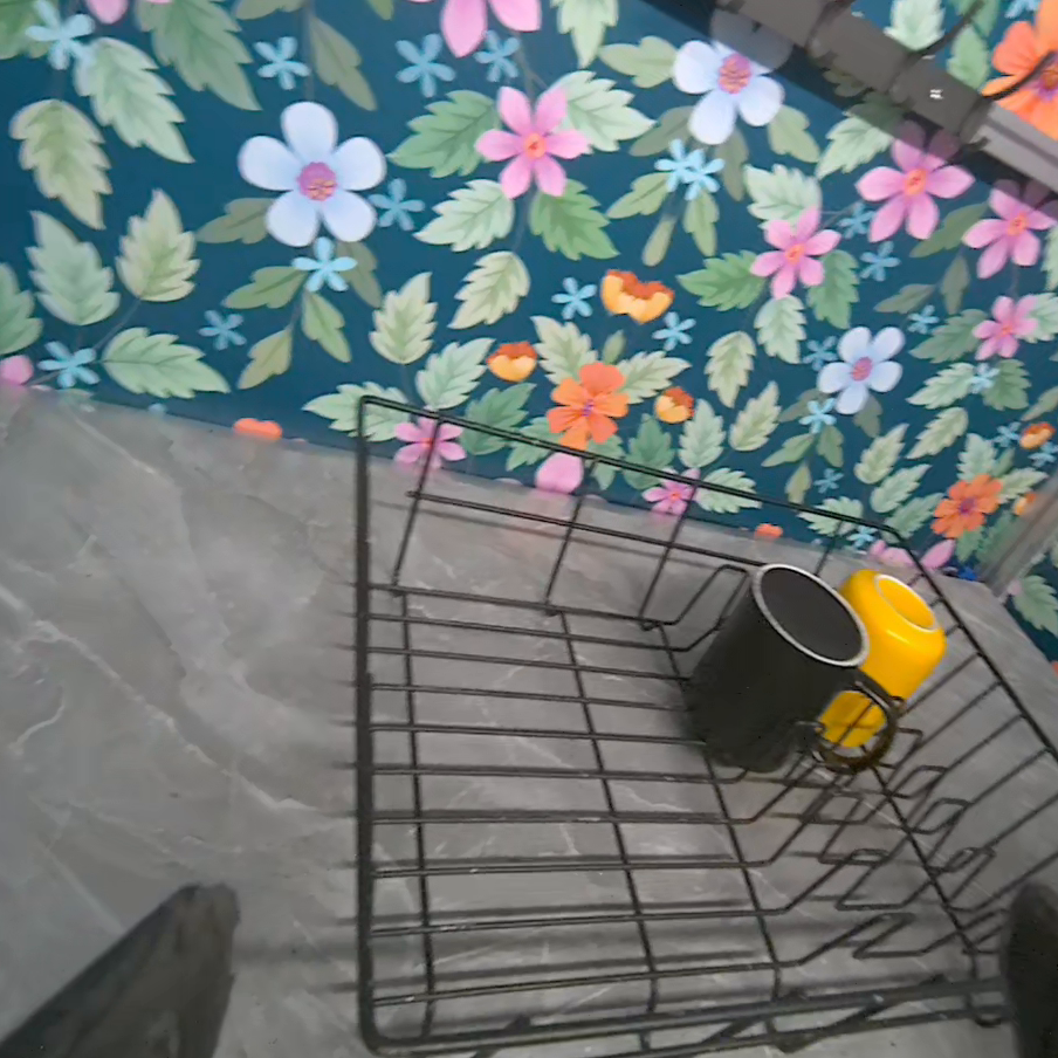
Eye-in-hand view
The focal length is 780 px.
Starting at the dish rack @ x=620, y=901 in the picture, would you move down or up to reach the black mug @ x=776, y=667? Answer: up
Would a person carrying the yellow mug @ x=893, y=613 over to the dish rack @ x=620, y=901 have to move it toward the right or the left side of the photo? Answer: left
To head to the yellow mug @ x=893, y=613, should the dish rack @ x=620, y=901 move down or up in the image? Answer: up
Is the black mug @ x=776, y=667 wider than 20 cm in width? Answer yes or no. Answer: no
